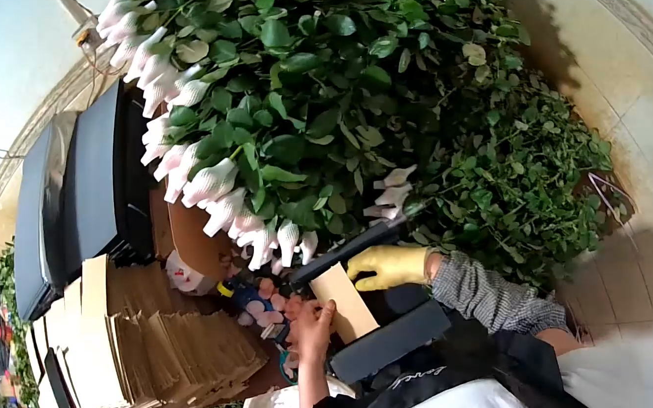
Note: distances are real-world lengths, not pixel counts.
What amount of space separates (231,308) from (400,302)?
446mm

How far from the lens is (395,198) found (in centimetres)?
66.3

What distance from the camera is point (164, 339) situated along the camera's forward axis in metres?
0.441

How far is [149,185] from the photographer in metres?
0.659

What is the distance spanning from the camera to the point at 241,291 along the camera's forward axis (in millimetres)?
748

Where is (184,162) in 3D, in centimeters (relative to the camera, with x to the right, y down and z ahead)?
(-20.3, -6.1, 39.6)

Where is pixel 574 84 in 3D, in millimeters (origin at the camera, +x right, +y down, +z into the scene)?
(832, -446, 727)

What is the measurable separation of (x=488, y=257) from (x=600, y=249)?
934 mm

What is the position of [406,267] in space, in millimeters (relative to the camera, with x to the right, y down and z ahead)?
(124, 98, 452)

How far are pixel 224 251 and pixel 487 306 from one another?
2.044 ft

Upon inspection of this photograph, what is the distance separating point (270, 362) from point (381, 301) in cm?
33.7

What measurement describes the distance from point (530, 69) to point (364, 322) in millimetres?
1057

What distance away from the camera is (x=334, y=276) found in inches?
22.25

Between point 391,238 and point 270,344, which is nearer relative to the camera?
point 391,238

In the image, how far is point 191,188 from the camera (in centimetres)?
37.0

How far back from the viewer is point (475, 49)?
430 mm

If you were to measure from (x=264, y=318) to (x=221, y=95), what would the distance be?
1.741ft

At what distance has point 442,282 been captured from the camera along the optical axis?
429 mm

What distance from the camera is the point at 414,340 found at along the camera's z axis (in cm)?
47.3
